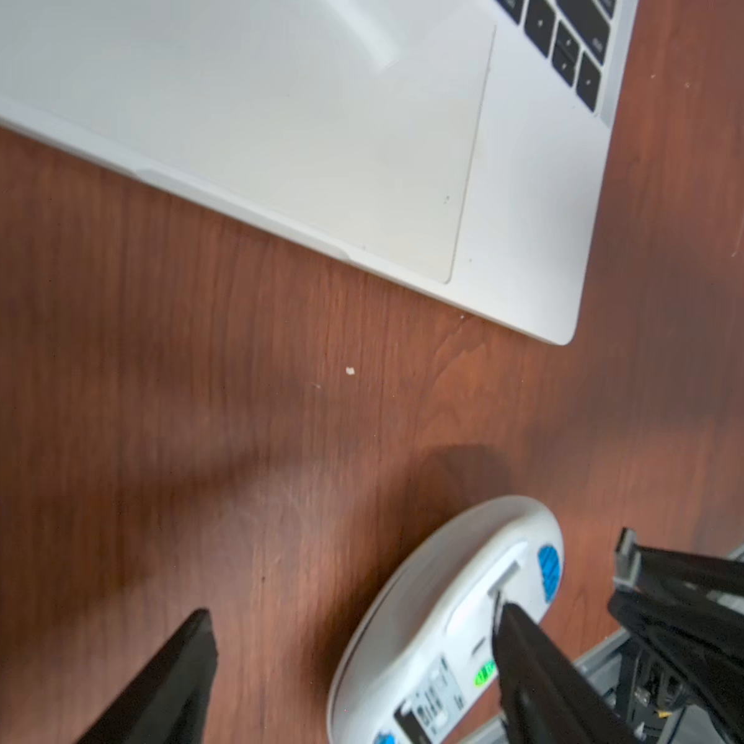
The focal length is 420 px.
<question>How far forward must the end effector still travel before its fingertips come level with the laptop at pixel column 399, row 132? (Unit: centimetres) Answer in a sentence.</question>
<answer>Moving straight along its axis, the tool tip reaches the level of the laptop at pixel column 399, row 132 after 8.0 cm.</answer>
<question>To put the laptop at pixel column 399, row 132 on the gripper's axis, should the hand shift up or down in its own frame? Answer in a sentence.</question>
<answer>To aim directly at the laptop at pixel column 399, row 132, the end effector must shift, in its own frame, up.</answer>
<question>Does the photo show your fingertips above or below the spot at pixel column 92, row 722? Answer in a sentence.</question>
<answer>In the photo, the fingertips are above the spot at pixel column 92, row 722.</answer>
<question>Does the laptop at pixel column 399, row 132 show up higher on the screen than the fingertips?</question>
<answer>Yes.</answer>
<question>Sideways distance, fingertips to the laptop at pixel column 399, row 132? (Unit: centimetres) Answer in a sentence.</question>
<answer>The sideways correction needed to align the end effector with the laptop at pixel column 399, row 132 is 1.2 cm to the right.</answer>
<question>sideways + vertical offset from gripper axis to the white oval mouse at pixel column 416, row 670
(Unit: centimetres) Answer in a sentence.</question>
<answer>The in-plane displacement from the gripper axis to the white oval mouse at pixel column 416, row 670 amounts to 1.7 cm to the right and 4.4 cm down.</answer>
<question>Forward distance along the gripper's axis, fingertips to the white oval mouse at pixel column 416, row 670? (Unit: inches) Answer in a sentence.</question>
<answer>Along the gripper's pointing direction, the white oval mouse at pixel column 416, row 670 lies ahead of the fingertips by 0.6 in.</answer>
